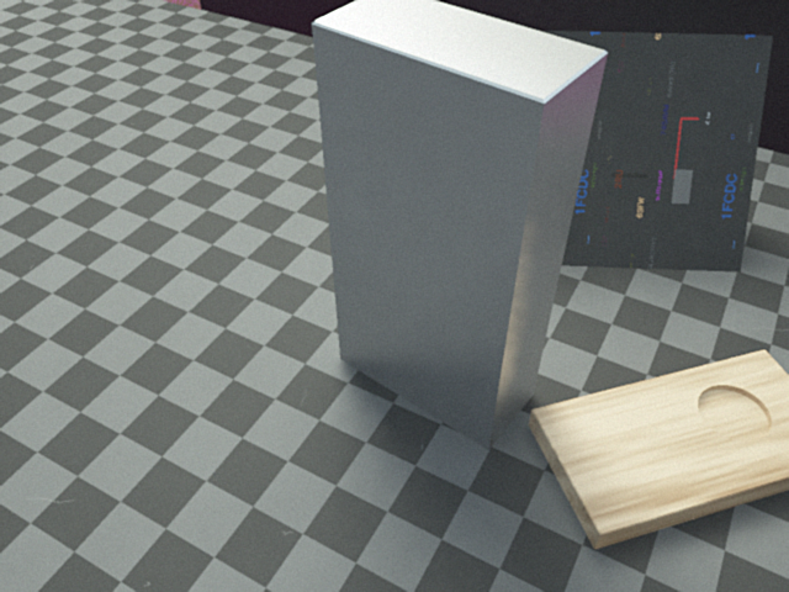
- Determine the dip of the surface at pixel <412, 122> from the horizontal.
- 90°
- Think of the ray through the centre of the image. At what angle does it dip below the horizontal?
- 44°
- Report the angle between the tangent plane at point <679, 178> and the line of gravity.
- 31°
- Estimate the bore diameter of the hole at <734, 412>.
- 3.1 centimetres
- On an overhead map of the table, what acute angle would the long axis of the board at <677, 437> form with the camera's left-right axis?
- 17°
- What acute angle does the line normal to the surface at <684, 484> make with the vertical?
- 0°
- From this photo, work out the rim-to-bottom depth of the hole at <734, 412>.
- 0.4 centimetres
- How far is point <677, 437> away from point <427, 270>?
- 13.4 centimetres
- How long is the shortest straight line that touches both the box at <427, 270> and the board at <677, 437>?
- 0.7 centimetres
